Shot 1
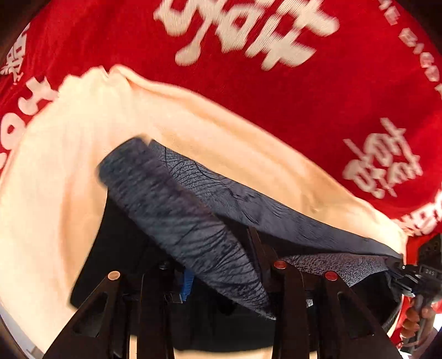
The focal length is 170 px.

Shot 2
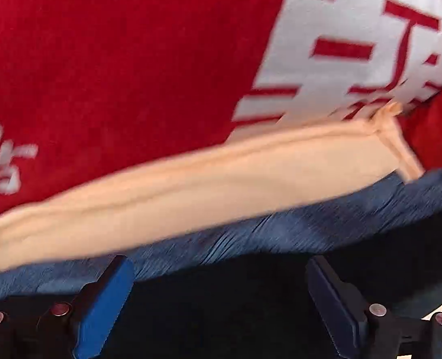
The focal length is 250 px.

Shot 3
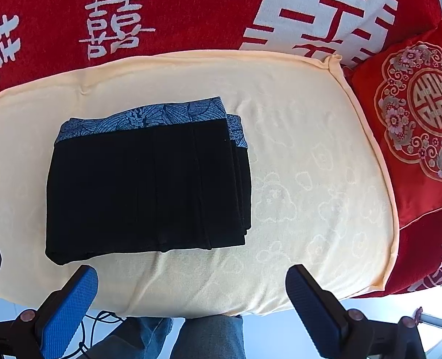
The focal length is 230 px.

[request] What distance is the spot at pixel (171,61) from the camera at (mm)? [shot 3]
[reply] It's roughly 383 mm from the lens.
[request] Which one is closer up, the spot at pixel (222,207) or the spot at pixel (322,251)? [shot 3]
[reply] Should be the spot at pixel (222,207).
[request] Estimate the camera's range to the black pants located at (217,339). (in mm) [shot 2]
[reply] About 172 mm from the camera.
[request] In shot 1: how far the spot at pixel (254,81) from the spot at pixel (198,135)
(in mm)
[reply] That's roughly 93 mm.
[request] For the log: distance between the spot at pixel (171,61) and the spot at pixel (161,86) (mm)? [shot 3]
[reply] About 61 mm apart.
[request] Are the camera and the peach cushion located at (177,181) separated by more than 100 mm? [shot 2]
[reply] yes
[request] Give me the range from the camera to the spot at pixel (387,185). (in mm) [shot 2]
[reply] 275 mm from the camera.
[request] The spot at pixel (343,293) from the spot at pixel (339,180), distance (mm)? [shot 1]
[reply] 228 mm or so.
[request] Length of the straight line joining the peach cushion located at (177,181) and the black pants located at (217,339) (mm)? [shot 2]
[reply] Estimated: 152 mm.
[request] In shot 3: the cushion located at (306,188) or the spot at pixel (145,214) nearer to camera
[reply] The spot at pixel (145,214).
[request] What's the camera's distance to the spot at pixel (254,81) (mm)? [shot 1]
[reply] That's 160 mm.
